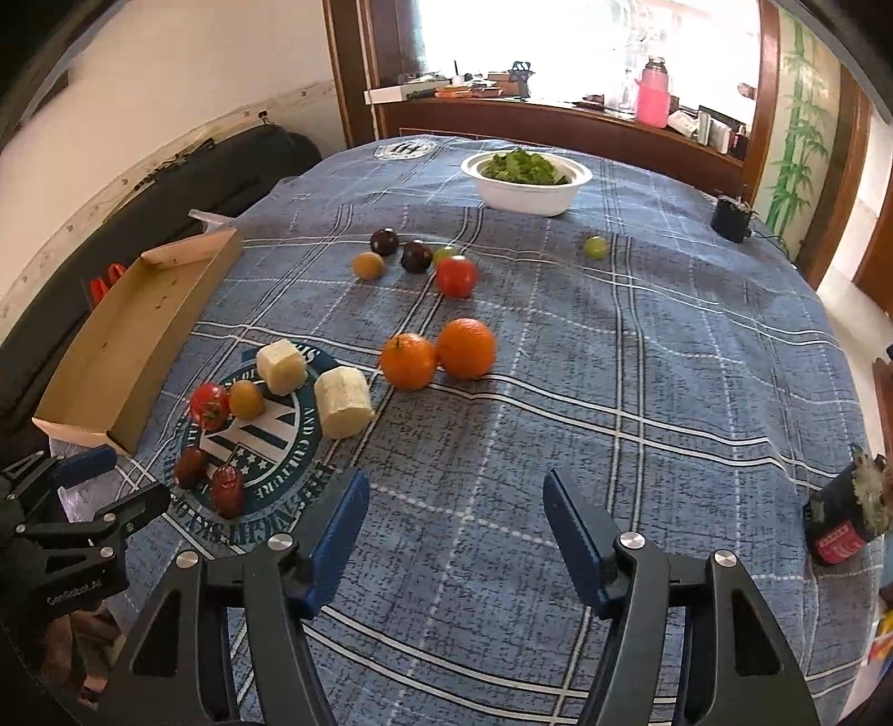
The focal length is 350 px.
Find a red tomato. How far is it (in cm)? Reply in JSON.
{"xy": [457, 273], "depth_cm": 24.9}
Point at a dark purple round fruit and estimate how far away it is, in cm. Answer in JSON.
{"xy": [383, 240], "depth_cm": 30.3}
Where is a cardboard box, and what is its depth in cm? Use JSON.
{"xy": [172, 278], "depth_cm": 33.3}
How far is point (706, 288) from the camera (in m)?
0.267
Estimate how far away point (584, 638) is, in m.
0.116
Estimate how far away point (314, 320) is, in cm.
26.1
